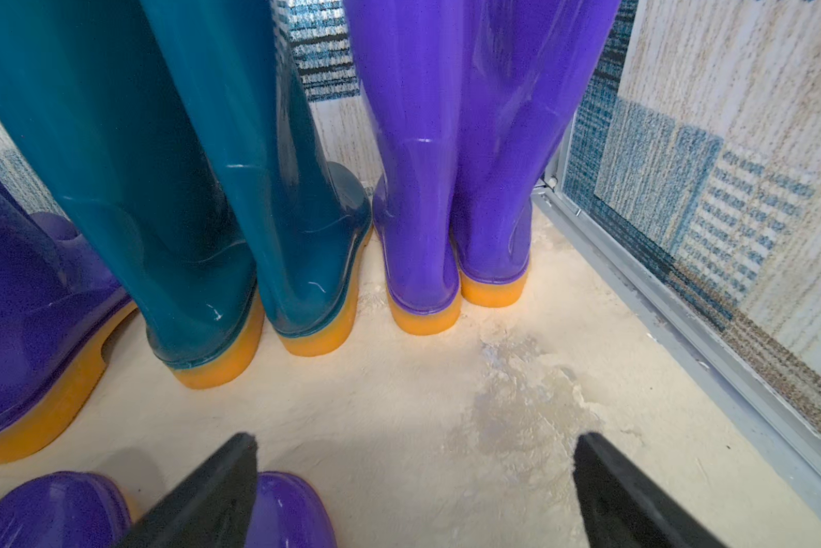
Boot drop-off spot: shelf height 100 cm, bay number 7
(1) Tell me which way, left or right, the TCP should go for the metal frame rail at (x=678, y=319). Tell me briefly.
Solution: Confirmed: right.
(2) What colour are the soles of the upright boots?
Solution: The soles are yellow-orange.
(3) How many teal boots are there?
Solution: Two teal boots.
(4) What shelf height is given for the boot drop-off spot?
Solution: The shelf height given is 100 cm.
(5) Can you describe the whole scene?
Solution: Several shiny rubber boots in teal and purple stand on a worn, cream-coloured surface. Behind them and to the right is patterned material in blue, white and beige, with a metal rail running along the right edge of the surface. Two dark, blurry gripper fingers reach in from the bottom.
